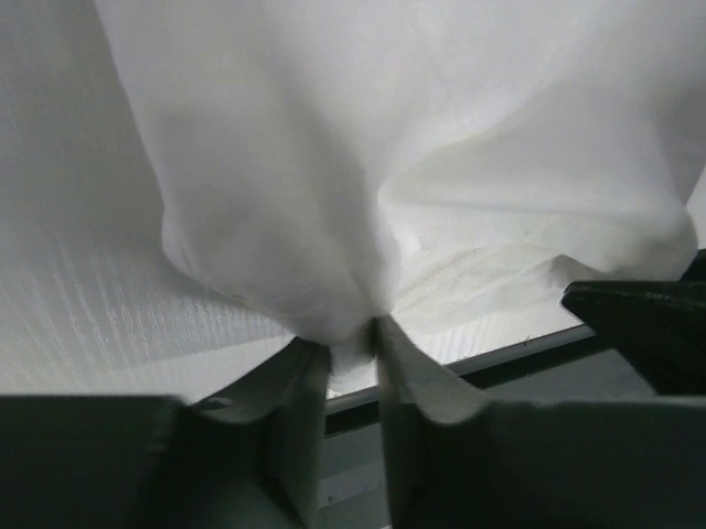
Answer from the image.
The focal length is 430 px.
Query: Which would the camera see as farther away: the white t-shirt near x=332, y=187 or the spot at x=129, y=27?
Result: The white t-shirt near x=332, y=187, it's more distant.
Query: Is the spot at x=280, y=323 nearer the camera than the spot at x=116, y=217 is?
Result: no
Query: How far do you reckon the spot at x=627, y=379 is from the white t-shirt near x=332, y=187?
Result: Roughly 27.5 cm in a straight line.
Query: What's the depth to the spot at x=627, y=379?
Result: It's roughly 28.6 cm from the lens.
